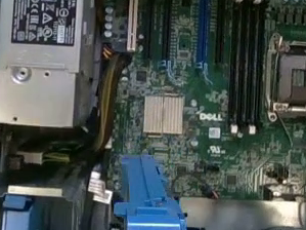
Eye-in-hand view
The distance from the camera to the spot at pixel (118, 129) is 47.1 cm.
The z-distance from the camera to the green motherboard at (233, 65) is 47.8 cm.
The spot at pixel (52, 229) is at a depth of 45.2 cm.
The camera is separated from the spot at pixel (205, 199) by 49.1 cm.
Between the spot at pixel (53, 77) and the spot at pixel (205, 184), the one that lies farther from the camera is the spot at pixel (205, 184).
